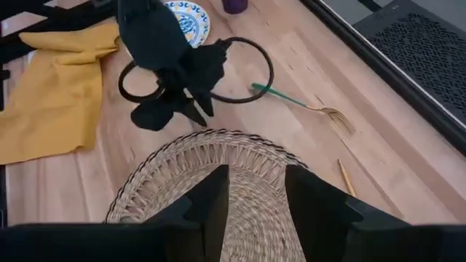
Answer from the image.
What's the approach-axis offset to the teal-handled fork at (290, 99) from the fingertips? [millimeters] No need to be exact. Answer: 341 millimetres.
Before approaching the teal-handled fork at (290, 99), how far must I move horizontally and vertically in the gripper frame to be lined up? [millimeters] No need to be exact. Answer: 95 millimetres right, 42 millimetres down.
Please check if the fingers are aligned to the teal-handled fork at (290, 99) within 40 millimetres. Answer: No.
